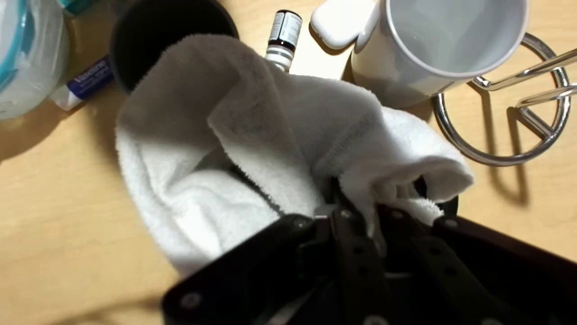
Please tell me the depth of the spot at pixel (77,136) as seen from the camera. I need it in centimetres. A rough figure will do. Answer: 31
What's the distance to the spot at pixel (446,263) from the camera position, in centimetres? A rough figure will do. Answer: 9
What's the length of the vector from the spot at pixel (156,288) to the spot at pixel (77,136), in centimetres? A rough figure will do. Answer: 16
